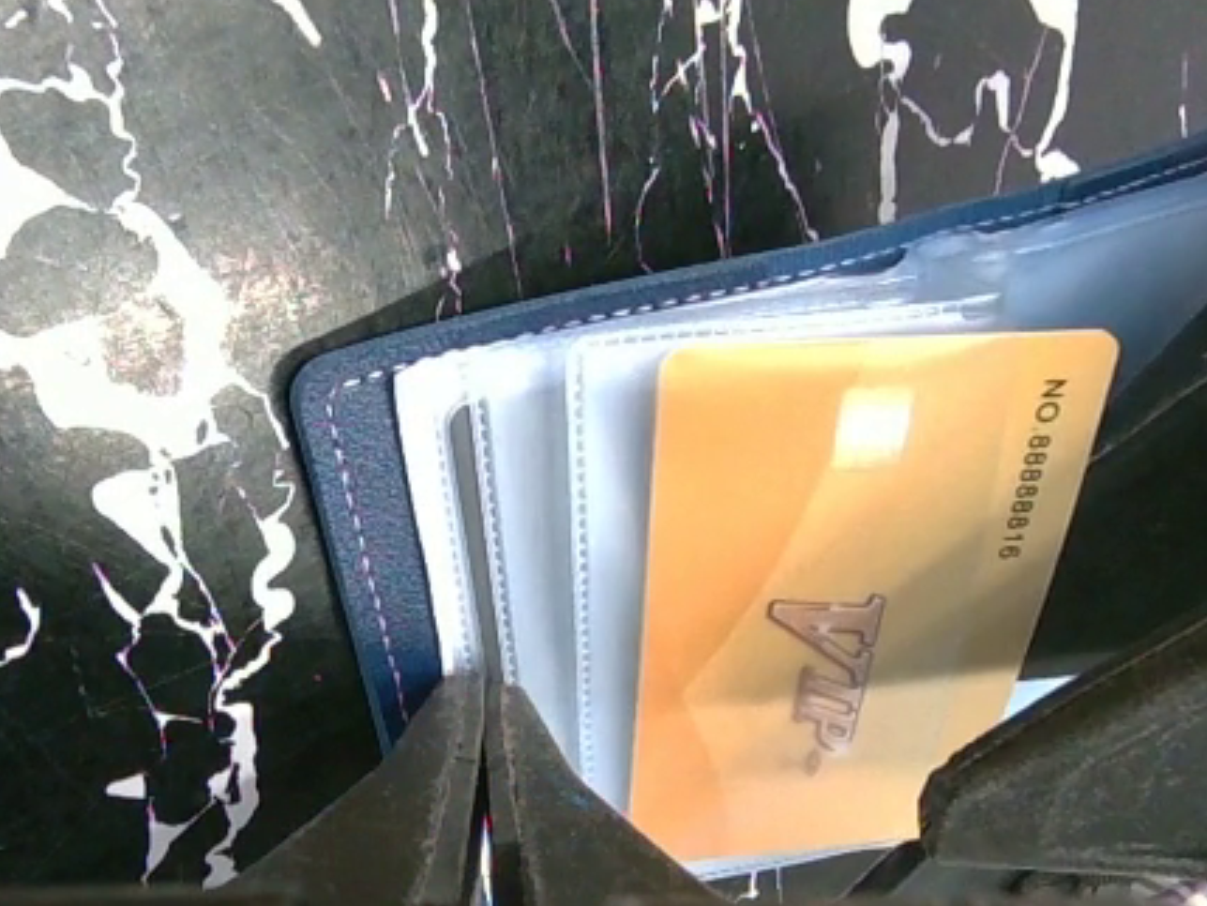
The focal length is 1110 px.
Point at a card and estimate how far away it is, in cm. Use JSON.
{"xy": [862, 499], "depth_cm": 13.7}
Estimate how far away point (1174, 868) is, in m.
0.128
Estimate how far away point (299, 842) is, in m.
0.088
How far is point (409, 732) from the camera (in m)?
0.118
